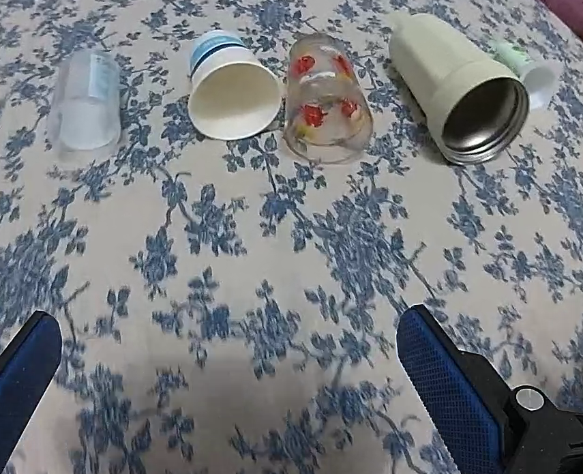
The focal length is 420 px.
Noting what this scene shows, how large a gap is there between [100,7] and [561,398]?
2.050 ft

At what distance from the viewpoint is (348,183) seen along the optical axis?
1.039 feet

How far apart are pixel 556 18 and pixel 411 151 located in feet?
1.844

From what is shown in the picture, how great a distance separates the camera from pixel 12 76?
349 millimetres

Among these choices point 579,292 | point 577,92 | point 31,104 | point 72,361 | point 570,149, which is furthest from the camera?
point 577,92

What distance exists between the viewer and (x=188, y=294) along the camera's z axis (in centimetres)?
25.6

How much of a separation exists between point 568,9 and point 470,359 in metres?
1.253

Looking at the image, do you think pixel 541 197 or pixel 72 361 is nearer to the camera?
pixel 72 361

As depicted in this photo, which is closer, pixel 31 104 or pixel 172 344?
pixel 172 344

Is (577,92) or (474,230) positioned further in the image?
(577,92)

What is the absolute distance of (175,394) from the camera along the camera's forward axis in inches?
8.75

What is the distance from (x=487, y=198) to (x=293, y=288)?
187mm

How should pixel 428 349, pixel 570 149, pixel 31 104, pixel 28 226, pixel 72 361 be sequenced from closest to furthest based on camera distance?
pixel 428 349 < pixel 72 361 < pixel 28 226 < pixel 31 104 < pixel 570 149

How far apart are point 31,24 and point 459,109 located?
1.666 ft

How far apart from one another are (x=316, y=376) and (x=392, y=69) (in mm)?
321

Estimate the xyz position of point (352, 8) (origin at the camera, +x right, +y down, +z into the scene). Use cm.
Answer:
(8.6, -28.6, 47.4)

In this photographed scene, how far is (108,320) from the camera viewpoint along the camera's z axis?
0.782 ft

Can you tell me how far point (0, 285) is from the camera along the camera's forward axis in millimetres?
236

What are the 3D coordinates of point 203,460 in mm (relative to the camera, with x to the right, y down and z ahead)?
(-44, 125, 205)

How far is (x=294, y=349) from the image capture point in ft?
0.808

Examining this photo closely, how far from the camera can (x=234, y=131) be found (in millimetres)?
322

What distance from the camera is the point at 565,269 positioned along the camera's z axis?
0.299 metres

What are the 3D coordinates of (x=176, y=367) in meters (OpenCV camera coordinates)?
(-0.065, 0.078, 0.231)
